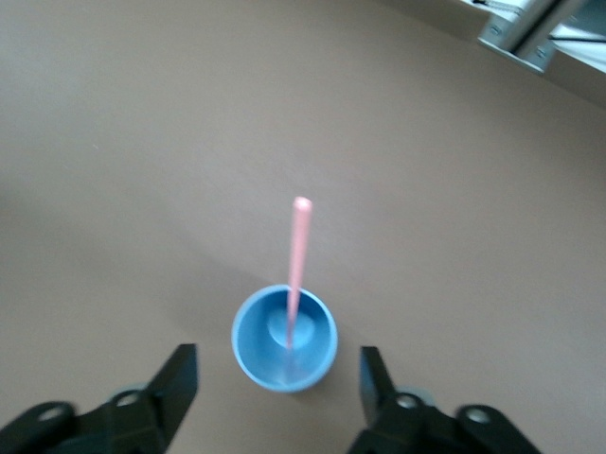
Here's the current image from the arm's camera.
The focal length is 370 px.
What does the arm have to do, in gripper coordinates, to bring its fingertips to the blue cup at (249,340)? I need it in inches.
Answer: 1.4 in left, then 2.1 in down, then 5.8 in forward
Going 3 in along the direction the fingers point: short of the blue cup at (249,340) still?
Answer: yes
